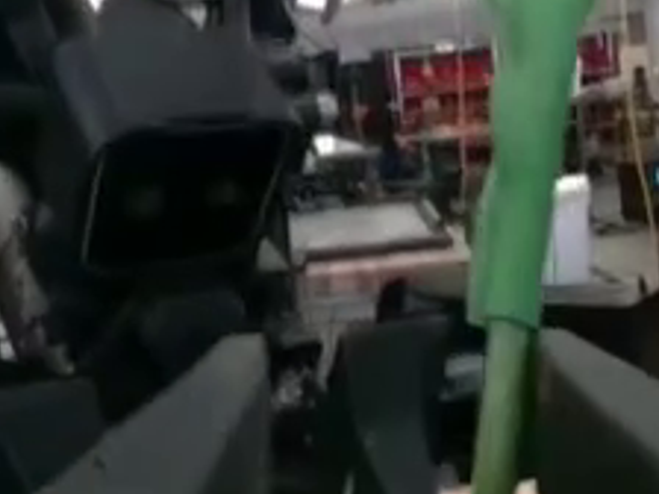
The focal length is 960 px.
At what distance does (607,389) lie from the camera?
0.283 ft

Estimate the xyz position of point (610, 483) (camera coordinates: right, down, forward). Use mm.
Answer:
(24, 20, 81)

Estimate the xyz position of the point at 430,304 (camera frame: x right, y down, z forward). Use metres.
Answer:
(0.024, 0.013, 0.228)

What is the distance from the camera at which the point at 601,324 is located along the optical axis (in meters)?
2.329

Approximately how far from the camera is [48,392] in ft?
0.624

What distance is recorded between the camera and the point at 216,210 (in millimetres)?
216

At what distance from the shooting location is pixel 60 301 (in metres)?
0.212

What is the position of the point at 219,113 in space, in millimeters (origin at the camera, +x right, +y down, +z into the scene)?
(-24, -29, 203)

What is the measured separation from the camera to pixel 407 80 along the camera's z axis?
4541 mm

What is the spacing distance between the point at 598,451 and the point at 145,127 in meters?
0.137

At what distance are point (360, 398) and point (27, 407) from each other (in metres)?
0.071

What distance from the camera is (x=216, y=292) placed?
0.226 m

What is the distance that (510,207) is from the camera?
101mm

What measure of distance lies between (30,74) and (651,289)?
92.19 inches

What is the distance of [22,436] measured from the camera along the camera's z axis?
18.3 centimetres

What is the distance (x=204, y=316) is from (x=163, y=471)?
0.150 meters
